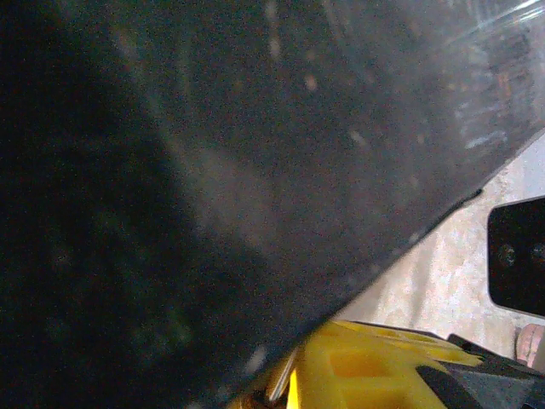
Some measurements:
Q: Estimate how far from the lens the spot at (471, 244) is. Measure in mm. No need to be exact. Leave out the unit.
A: 299
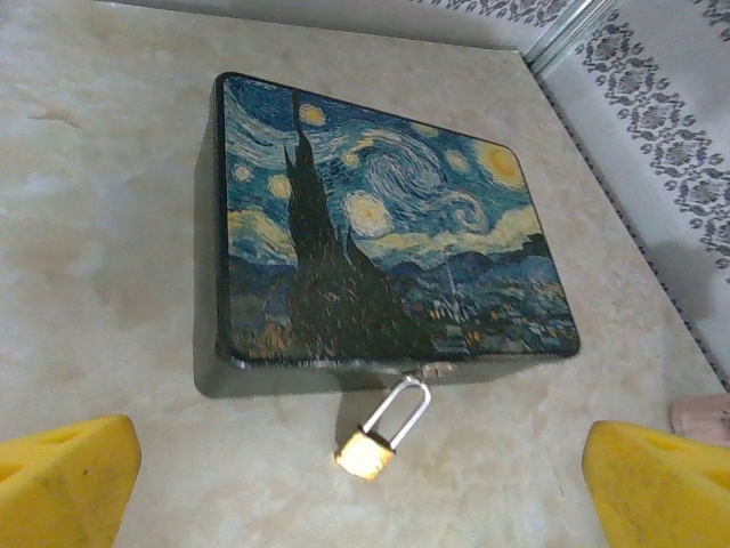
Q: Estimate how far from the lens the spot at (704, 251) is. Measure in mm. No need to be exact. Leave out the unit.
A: 579
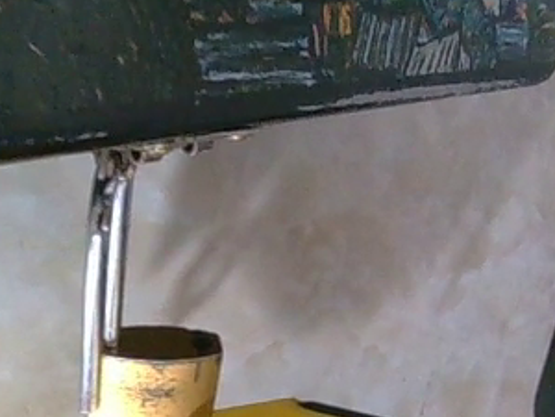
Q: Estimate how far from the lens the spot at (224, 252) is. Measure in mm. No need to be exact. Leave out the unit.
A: 225
